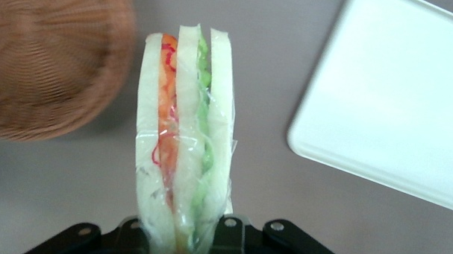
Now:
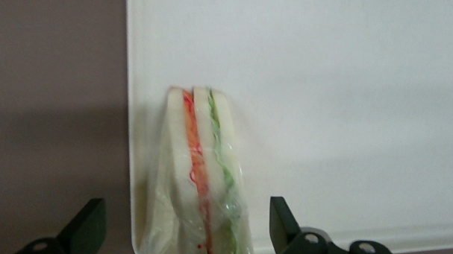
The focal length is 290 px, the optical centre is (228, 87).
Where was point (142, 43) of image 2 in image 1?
[341, 29]
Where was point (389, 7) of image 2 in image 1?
out of view
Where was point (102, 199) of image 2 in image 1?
on the gripper
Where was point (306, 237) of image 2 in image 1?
on the gripper
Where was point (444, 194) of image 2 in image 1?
out of view
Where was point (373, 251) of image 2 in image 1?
on the gripper
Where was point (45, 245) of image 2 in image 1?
on the gripper
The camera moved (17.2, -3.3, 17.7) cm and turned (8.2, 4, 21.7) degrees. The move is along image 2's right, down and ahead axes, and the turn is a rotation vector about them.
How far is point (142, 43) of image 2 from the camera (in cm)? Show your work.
Match in image 1: (341, 29)
Lens distortion: small
Without the rotation = (341, 29) rotated by (-8.2, -4, -21.7) degrees = (296, 39)
Shift in x = 296 - 142 = 154 px
Pixels from centre = 296 - 228 = 68 px
Depth = (focal length * move right - pixels from centre * move ahead) / shift = (290 * 17.2 - 68 * 17.7) / 154 = (4988 - 1203.6) / 154 = 3784.4 / 154 = 24.6 cm
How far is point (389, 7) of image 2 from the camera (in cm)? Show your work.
Match in image 1: out of view, so can't triangulate
Estimated depth: about 27.8 cm
